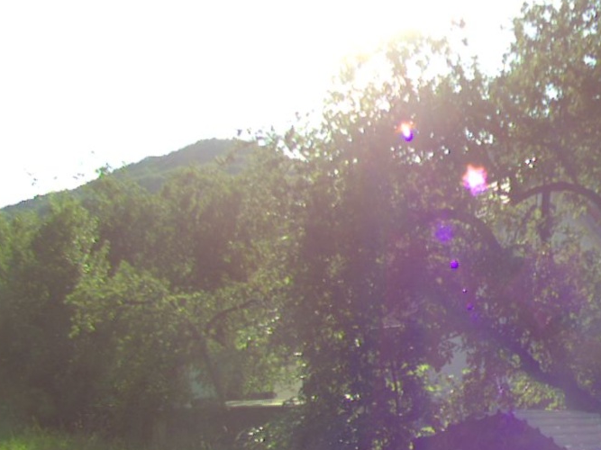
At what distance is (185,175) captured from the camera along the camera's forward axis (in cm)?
2359

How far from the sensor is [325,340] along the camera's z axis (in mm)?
10101

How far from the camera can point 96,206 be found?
27161mm

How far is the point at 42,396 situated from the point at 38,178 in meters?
9.90

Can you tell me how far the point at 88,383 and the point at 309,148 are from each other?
964cm

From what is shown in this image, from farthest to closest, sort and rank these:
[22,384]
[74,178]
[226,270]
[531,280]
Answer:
[74,178] > [226,270] > [22,384] > [531,280]

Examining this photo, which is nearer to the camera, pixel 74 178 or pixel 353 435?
pixel 353 435

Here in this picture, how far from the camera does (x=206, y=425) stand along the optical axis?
14.4 metres

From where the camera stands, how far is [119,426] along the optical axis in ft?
50.5

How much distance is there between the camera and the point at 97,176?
26767 millimetres

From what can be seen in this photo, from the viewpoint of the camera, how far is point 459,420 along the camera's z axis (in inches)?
414

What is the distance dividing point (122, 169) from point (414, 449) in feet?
59.1

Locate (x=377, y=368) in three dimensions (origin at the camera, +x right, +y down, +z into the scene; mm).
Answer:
(910, 1644, 10583)

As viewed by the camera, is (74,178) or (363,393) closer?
(363,393)

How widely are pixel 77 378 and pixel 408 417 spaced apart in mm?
10845

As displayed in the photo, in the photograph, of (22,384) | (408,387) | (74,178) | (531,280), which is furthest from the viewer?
(74,178)

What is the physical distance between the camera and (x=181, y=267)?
25.5 meters

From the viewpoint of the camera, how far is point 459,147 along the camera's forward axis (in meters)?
9.60

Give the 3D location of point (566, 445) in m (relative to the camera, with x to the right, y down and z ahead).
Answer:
(2.69, 2.16, 8.72)

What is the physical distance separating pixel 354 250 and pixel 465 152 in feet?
8.05

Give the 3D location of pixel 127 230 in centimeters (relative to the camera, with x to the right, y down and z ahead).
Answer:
(-458, 24, 2625)

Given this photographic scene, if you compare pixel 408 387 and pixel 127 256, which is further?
pixel 127 256

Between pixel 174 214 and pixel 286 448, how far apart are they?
12426 millimetres
